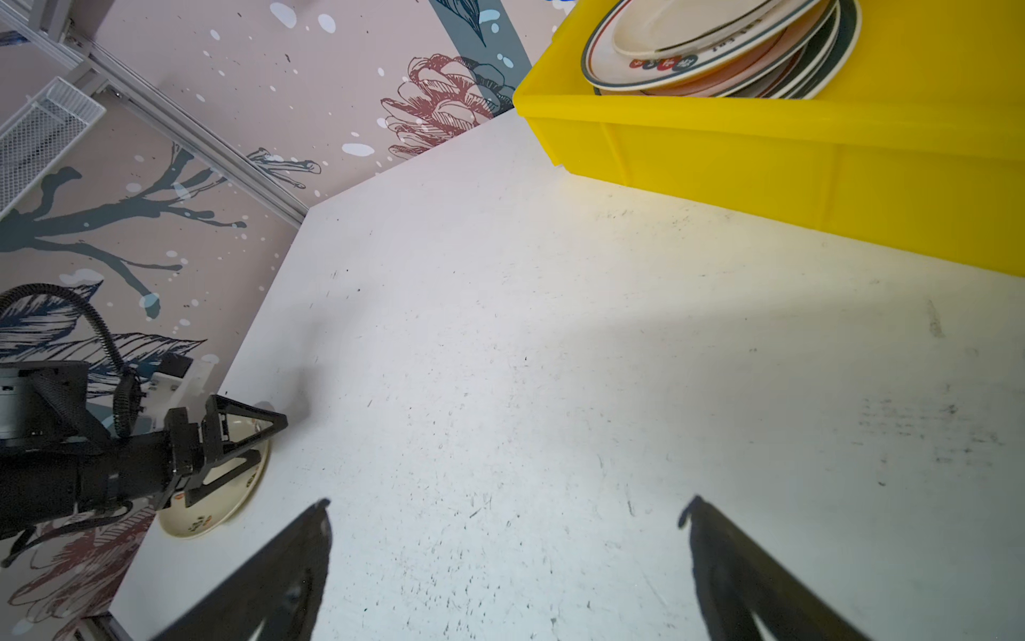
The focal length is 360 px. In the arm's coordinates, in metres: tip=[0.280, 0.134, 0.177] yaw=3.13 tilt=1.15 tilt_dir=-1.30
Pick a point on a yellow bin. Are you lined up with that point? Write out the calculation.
Yellow bin: pixel (891, 161)
Spot straight below the gripper: (658, 557)
Gap right in the picture ≈ 0.157 m
Gap up in the picture ≈ 0.144 m
Picture right, in the arm's axes = (cos(yaw), sin(yaw)) = (cos(3.13), sin(3.13)) = (-1.000, 0.012)
Picture up, in the arm's axes = (-sin(yaw), cos(yaw)) = (-0.012, -1.000)
Move = gap right · picture right + gap up · picture up = 0.157 · (-1.000, 0.012) + 0.144 · (-0.012, -1.000) = (-0.159, -0.142) m
New position = tip + move = (0.280, 0.134) + (-0.159, -0.142) = (0.121, -0.008) m
Length of the move = √((-0.159)² + (-0.142)²) = 0.213 m
Lined up (within 0.02 m)? 0.213 ≥ 0.02, so no
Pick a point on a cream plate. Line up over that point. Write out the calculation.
Cream plate: pixel (660, 28)
Spot straight below the gripper: (658, 557)
Gap right in the picture ≈ 0.099 m
Gap up in the picture ≈ 0.352 m
Picture right, in the arm's axes = (cos(yaw), sin(yaw)) = (cos(3.13), sin(3.13)) = (-1.000, 0.012)
Picture up, in the arm's axes = (-sin(yaw), cos(yaw)) = (-0.012, -1.000)
Move = gap right · picture right + gap up · picture up = 0.099 · (-1.000, 0.012) + 0.352 · (-0.012, -1.000) = (-0.103, -0.351) m
New position = tip + move = (0.280, 0.134) + (-0.103, -0.351) = (0.177, -0.217) m
Length of the move = √((-0.103)² + (-0.351)²) = 0.366 m
Lined up before the move (within 0.02 m)? 0.366 ≥ 0.02, so no
